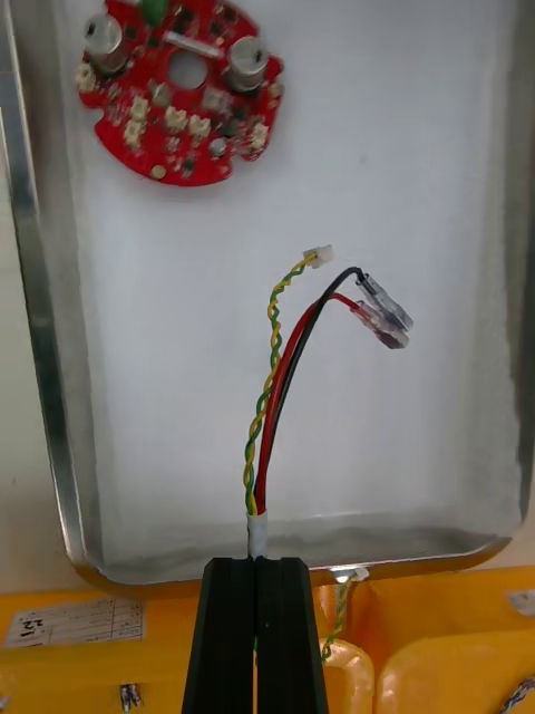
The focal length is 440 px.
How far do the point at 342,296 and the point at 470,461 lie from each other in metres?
0.13

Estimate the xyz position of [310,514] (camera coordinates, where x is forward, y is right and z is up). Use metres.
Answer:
(0.267, 0.032, -0.096)

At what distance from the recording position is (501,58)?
221mm

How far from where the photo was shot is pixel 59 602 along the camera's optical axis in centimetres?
25.7

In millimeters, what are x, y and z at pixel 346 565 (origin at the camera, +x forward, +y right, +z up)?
(250, 50, -119)

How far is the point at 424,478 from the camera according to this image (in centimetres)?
26.9

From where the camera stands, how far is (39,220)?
19.6 cm

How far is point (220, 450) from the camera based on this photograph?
0.25 meters

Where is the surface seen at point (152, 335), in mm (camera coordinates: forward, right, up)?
(237, -57, 12)

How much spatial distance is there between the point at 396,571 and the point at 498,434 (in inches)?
3.88

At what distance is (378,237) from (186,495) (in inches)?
7.15

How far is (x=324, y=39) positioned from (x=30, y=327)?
7.82 inches

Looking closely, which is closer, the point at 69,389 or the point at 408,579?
the point at 69,389

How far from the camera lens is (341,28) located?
212mm

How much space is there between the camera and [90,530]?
0.784 feet

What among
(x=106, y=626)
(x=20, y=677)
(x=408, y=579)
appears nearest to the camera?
(x=20, y=677)

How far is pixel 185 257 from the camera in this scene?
22.9 centimetres

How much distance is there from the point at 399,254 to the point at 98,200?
0.524ft

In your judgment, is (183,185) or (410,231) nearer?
(183,185)

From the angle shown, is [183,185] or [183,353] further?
[183,353]

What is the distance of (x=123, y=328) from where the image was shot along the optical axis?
0.23 metres

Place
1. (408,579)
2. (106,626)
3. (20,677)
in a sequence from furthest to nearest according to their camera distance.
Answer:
(408,579)
(106,626)
(20,677)

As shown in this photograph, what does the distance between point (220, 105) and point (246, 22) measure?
1.64 inches
